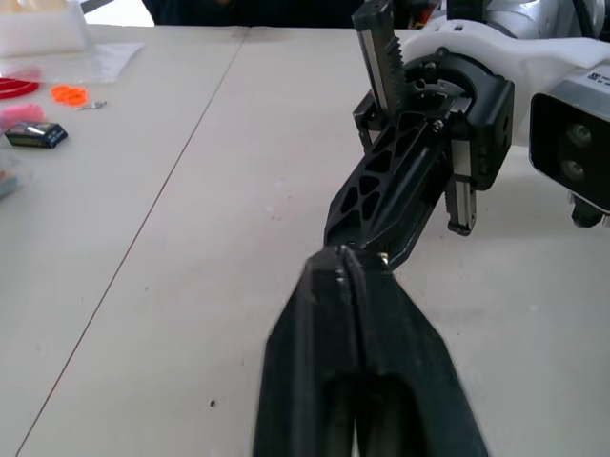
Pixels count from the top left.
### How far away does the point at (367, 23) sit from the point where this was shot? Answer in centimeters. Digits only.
12.7

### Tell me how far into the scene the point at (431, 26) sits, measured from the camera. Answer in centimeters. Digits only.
16.2

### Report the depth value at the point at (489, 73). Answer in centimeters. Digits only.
14.3

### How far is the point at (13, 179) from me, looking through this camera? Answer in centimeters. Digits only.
32.4

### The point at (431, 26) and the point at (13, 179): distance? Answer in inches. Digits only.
13.8

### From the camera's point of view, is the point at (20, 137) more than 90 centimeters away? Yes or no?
no

